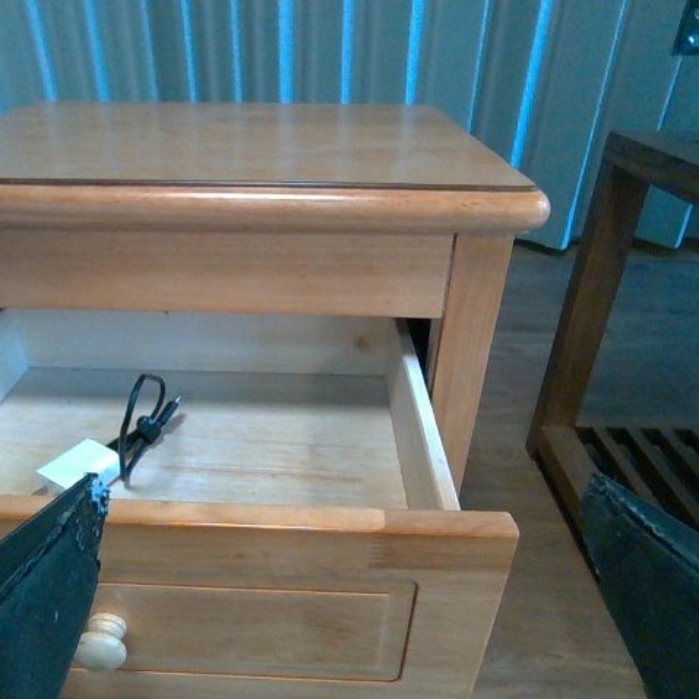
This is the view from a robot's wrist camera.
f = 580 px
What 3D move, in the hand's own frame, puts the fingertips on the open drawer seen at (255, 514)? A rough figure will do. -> Left: 1 inch, down: 4 inches, forward: 4 inches.
